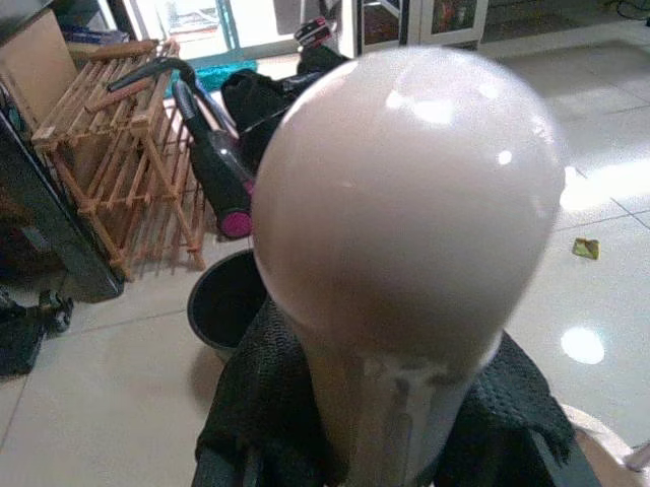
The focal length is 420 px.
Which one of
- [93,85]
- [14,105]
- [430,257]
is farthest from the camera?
[93,85]

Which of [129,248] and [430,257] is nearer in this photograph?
[430,257]

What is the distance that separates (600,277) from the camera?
98.9 cm

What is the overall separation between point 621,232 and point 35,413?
4.736ft

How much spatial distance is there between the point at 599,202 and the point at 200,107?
1125mm

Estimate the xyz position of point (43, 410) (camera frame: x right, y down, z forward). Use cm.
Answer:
(-60.5, 35.0, 87.2)

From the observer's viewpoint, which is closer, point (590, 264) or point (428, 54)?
point (428, 54)

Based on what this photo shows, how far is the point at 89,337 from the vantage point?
988 millimetres

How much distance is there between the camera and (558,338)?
2.921 feet

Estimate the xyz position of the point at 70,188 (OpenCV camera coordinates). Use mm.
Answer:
(-559, -120, 890)

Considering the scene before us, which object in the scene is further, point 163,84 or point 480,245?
point 163,84

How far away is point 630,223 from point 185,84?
121.8cm

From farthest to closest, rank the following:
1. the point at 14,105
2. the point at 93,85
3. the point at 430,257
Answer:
the point at 93,85 → the point at 14,105 → the point at 430,257

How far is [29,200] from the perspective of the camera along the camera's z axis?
85.8 cm

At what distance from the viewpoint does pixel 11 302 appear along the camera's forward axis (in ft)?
3.19

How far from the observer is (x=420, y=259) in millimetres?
50

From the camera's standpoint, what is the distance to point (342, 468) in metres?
0.06

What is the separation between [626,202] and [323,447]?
1.39 metres

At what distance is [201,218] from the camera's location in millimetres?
1177

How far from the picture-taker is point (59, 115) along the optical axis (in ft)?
2.91

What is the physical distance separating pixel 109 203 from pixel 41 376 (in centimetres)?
41.6

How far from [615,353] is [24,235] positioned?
55.49 inches

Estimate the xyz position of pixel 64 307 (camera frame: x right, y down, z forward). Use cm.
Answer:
(-64.9, 15.6, 101.0)
